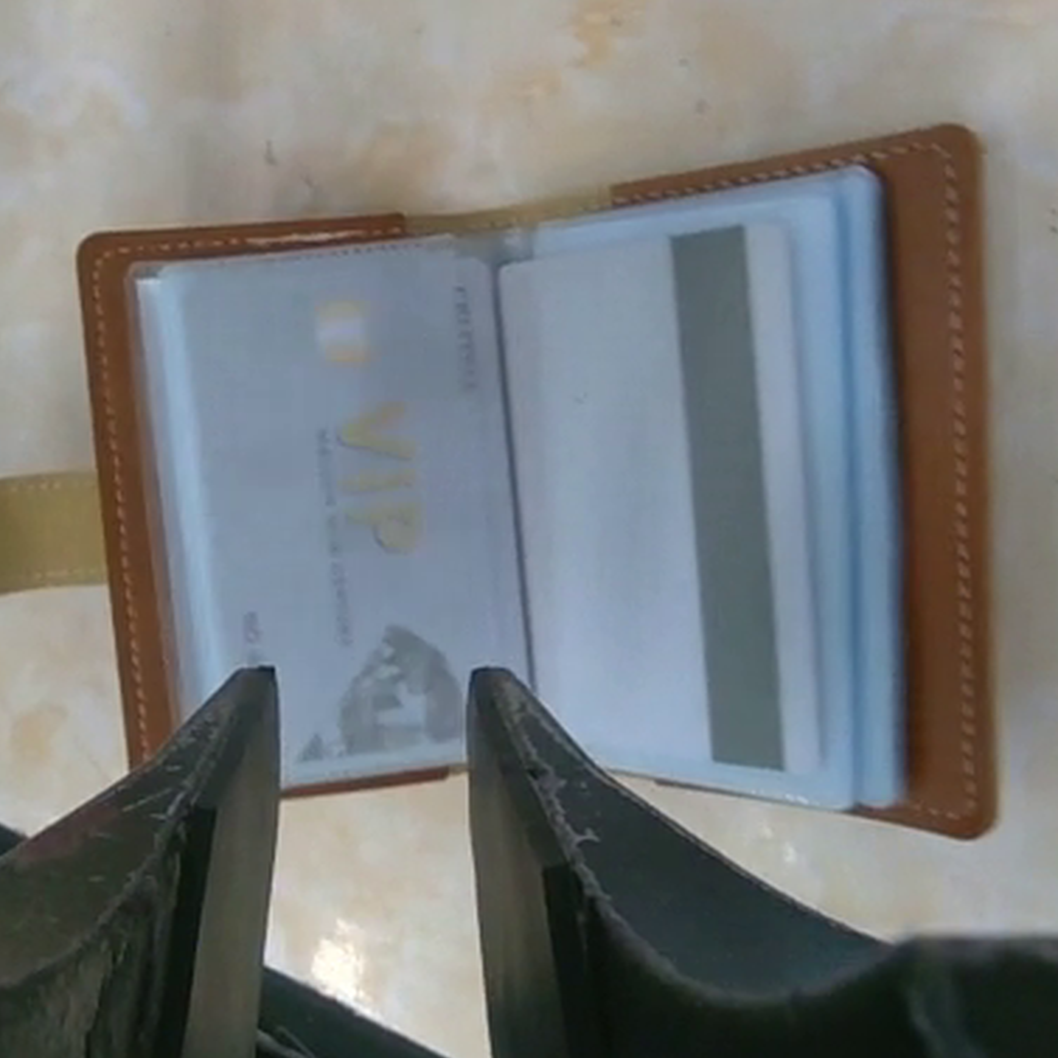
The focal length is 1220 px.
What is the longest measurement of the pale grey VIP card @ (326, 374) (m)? 0.092
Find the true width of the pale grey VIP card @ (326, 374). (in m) 0.060
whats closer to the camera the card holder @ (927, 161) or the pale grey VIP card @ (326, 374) card holder
